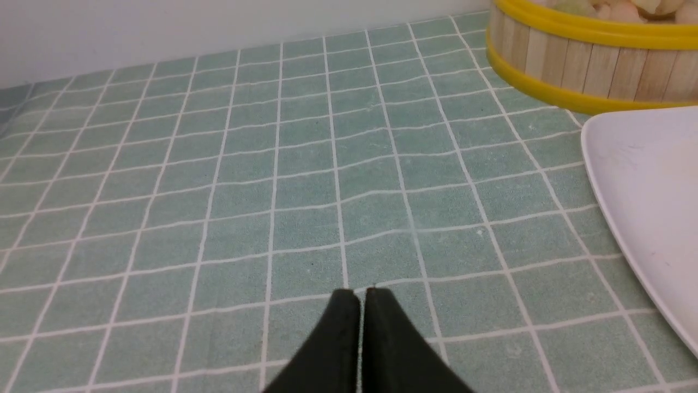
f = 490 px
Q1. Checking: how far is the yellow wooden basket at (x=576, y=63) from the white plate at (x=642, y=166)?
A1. 0.096 m

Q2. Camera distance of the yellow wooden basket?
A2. 0.373 m

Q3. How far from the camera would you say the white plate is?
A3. 0.328 m

